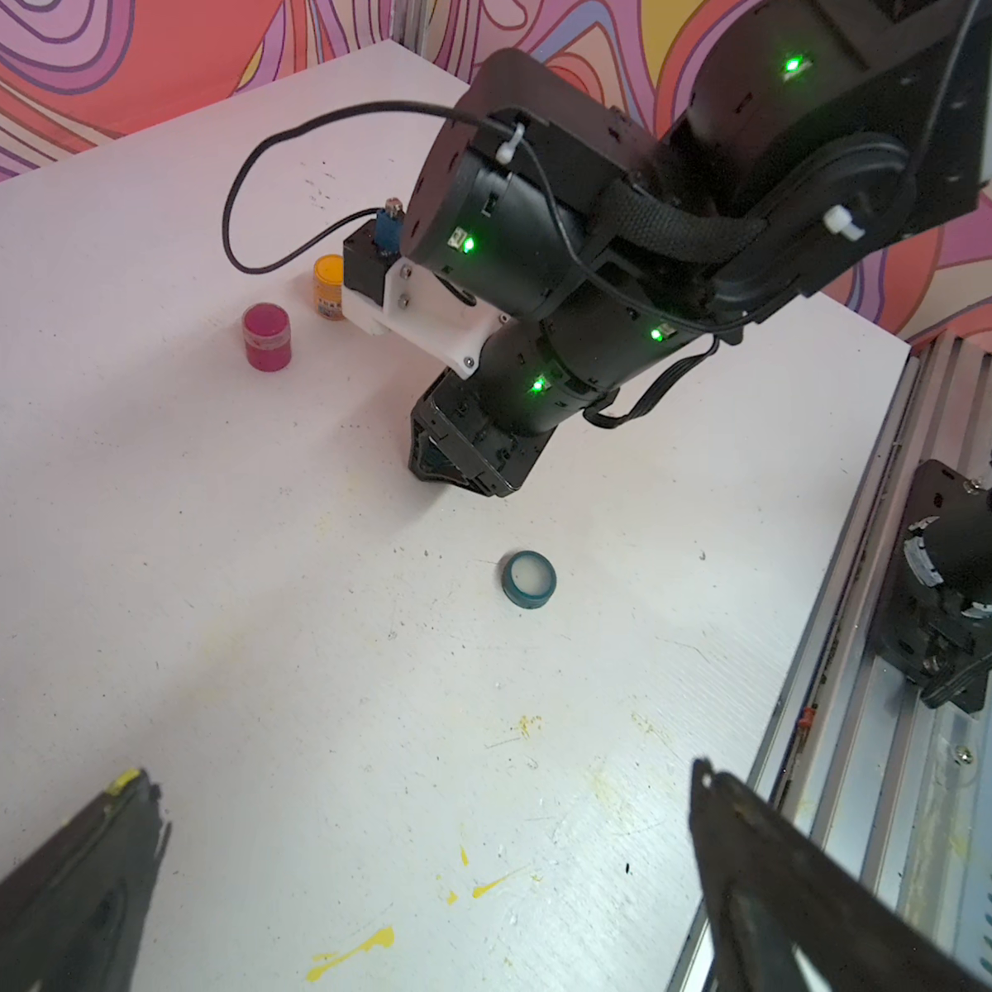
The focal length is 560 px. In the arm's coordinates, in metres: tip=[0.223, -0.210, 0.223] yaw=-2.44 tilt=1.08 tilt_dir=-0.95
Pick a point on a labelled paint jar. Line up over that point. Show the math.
Labelled paint jar: pixel (265, 325)
Spot straight below the gripper: (353, 864)
Gap right in the image ≈ -0.084 m
Gap up in the image ≈ 0.297 m
Image right, in the arm's axes = (cos(yaw), sin(yaw)) = (cos(-2.44), sin(-2.44)) = (-0.764, -0.645)
Image up, in the arm's axes = (-sin(yaw), cos(yaw)) = (0.645, -0.764)
Move = gap right * image right + gap up * image up = -0.084 * (-0.764, -0.645) + 0.297 * (0.645, -0.764) = (0.256, -0.173) m
New position = tip + move = (0.223, -0.210) + (0.256, -0.173) = (0.479, -0.383) m
Length of the move = sqrt(0.256^2 + (-0.173)^2) = 0.309 m
Lined up before moving (within 0.02 m)? 0.309 >= 0.02, so no
